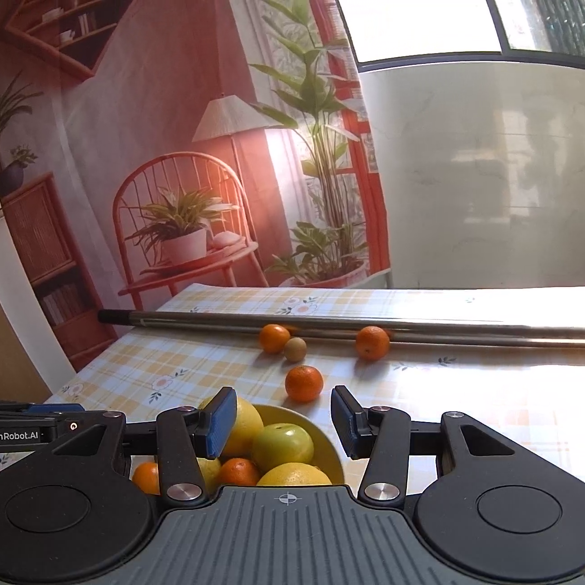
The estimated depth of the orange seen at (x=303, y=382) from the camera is 31.9 cm.
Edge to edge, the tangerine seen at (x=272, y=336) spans 3.4 cm.
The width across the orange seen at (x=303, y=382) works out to 3.8 cm.
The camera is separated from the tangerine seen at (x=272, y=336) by 40.7 cm.
